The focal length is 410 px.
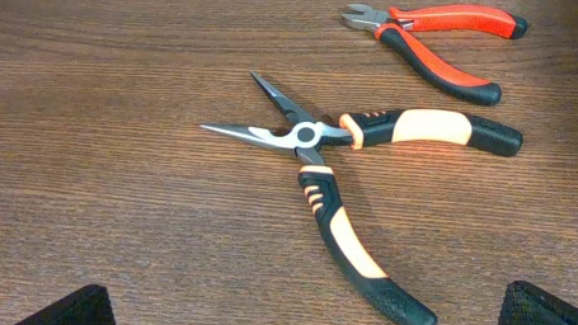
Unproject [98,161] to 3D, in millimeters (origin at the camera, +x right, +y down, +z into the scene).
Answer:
(-107, 0, 239)

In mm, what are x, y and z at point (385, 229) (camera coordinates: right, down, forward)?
(47, 33, 199)

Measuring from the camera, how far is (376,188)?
21.0 centimetres

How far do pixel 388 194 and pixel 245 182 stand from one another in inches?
2.93

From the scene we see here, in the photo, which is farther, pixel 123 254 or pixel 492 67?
pixel 492 67

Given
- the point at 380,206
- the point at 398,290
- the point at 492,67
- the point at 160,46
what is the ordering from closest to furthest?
the point at 398,290 → the point at 380,206 → the point at 492,67 → the point at 160,46

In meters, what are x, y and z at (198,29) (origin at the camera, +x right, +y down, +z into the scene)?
(-0.061, -0.090, 0.282)

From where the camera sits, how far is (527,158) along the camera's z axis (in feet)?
0.68

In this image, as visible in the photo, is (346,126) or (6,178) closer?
(346,126)

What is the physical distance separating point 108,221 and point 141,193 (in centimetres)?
2.1

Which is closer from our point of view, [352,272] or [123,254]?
[352,272]

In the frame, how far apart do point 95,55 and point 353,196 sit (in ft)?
0.65

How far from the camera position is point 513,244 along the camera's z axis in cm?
18.8

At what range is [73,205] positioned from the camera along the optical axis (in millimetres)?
227

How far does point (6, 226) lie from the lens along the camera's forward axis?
225 millimetres

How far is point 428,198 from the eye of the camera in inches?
8.03

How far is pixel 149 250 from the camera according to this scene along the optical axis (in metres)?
0.21

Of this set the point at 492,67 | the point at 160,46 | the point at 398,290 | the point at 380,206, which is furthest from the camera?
the point at 160,46

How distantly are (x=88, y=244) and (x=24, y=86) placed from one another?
0.424 ft

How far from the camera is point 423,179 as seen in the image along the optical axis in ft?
0.69

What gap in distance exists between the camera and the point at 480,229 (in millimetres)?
193

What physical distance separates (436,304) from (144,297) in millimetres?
135

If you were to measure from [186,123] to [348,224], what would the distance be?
11.6cm
